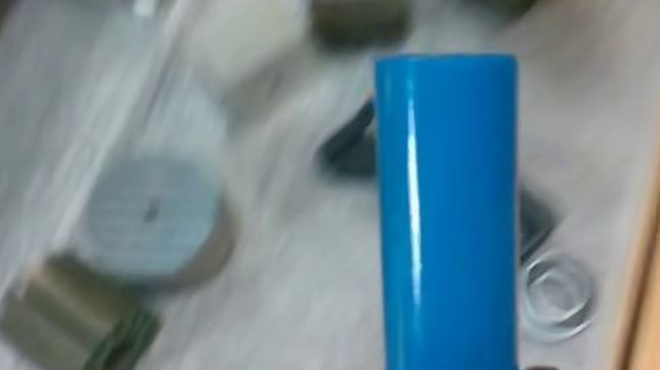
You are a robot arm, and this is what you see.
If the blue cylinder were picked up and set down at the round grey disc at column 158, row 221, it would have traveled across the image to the left.
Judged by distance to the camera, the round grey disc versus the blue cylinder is farther.
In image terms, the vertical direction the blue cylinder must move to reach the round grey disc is down.
